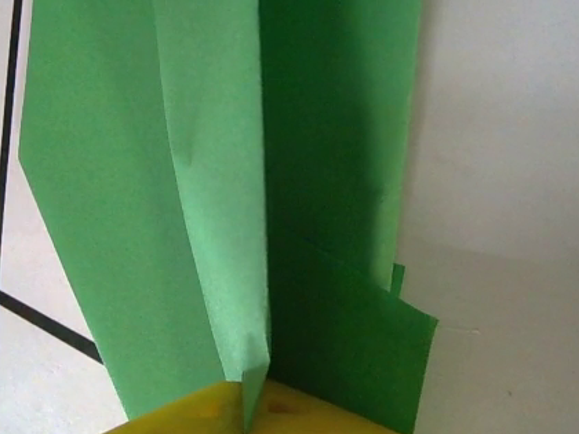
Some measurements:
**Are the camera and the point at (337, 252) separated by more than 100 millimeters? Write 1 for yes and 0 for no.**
0

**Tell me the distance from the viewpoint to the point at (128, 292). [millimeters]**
112 millimeters from the camera.

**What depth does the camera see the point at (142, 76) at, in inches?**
It's 4.1 inches away.

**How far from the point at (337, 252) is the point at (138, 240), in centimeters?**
Straight line: 4.6 centimeters.

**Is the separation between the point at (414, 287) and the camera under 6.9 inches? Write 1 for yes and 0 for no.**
1

